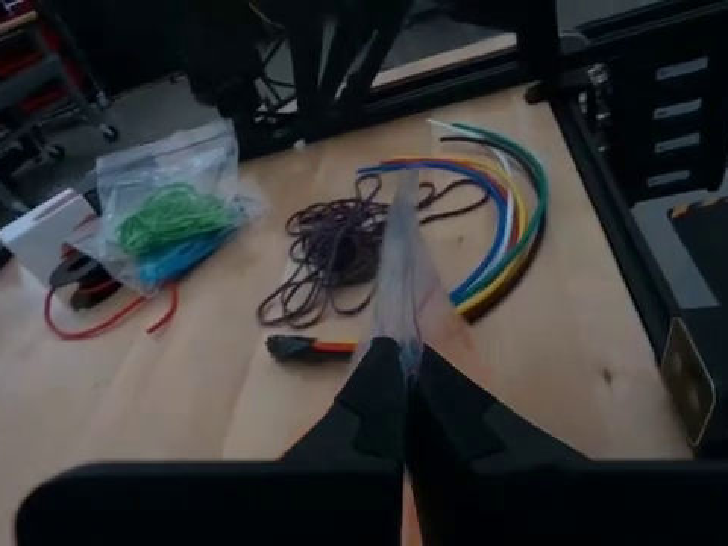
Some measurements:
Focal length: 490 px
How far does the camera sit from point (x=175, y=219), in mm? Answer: 480
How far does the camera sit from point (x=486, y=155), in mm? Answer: 458
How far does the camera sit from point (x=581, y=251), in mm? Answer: 327
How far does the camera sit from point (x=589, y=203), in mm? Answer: 361
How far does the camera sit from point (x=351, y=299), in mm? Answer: 367
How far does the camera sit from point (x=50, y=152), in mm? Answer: 3959
